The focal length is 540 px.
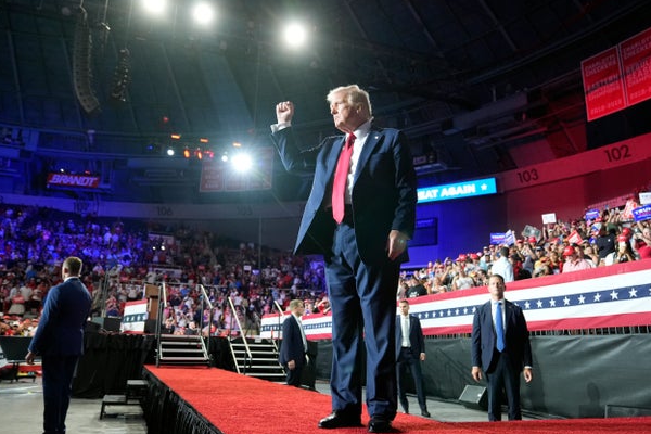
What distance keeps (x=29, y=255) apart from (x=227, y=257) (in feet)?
30.7

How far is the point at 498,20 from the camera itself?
66.1 ft

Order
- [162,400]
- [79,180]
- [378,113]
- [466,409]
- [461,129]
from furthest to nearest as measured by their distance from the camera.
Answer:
[79,180] > [378,113] > [461,129] > [466,409] > [162,400]

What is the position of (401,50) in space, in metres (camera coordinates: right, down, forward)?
(2.74, -5.96, 19.20)

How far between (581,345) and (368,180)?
215 inches

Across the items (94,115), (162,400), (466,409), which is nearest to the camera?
(162,400)

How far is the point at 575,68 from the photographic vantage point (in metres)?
18.4

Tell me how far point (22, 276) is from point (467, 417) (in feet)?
67.6

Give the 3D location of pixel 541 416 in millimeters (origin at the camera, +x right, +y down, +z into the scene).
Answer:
(2967, 2727, 7442)

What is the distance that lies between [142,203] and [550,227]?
80.0ft

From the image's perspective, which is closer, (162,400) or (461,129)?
(162,400)

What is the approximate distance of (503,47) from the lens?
68.5ft

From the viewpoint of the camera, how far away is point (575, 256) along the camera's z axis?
9.12 metres

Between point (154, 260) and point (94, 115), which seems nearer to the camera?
point (94, 115)

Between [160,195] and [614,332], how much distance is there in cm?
3073

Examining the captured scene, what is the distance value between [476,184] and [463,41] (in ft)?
19.9

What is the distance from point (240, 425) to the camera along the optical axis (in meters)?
2.49

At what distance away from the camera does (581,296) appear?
22.9 feet

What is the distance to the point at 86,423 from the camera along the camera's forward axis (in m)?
7.63

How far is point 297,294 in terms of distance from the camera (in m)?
22.9

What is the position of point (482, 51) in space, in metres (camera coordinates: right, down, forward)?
(6.27, -6.62, 21.41)

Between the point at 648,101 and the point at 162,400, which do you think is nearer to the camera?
the point at 162,400

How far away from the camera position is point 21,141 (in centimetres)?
3006
